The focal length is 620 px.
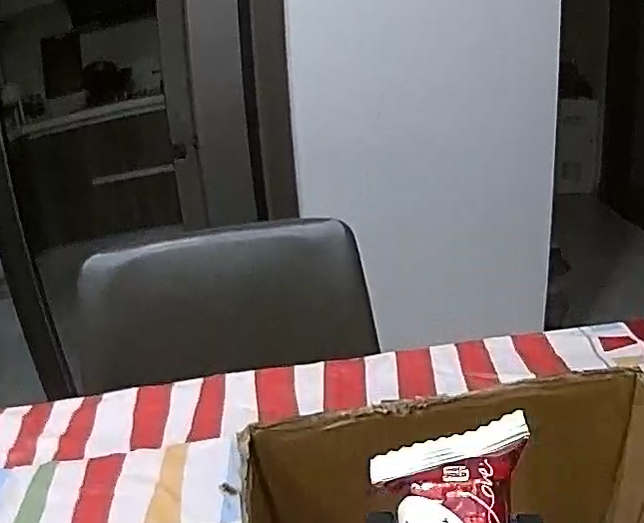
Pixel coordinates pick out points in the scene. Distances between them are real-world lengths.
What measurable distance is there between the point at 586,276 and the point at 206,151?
1.712 m

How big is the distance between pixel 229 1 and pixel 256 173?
1.350ft

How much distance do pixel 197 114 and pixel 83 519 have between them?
1.209 m

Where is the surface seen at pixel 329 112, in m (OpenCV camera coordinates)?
(0.008, -0.322, 1.301)

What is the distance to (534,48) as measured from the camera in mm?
1255

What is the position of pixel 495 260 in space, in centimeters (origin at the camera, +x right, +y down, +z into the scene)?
(41.7, -0.8, 144.7)

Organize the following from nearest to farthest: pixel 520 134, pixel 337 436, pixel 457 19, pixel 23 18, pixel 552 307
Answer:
pixel 337 436 → pixel 457 19 → pixel 520 134 → pixel 552 307 → pixel 23 18

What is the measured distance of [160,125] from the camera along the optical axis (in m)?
3.248

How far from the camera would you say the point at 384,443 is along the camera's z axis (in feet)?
1.039

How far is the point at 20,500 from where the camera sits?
1.628 ft

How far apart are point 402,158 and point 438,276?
0.309 m

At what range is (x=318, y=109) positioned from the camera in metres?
1.297

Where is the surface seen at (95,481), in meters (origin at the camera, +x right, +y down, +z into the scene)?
(-0.215, 0.187, 0.510)

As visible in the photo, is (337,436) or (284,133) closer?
(337,436)

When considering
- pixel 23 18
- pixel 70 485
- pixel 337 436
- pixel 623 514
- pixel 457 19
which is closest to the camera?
pixel 337 436

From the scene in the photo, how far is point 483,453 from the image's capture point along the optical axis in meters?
0.115

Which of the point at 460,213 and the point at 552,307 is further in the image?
the point at 552,307

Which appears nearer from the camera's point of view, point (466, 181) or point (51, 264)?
point (466, 181)

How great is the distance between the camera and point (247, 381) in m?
0.633

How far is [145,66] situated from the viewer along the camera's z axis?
3305 mm

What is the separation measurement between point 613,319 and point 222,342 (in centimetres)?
180.2

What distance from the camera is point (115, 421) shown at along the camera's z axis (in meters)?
0.593

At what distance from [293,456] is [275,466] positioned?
1.2 cm
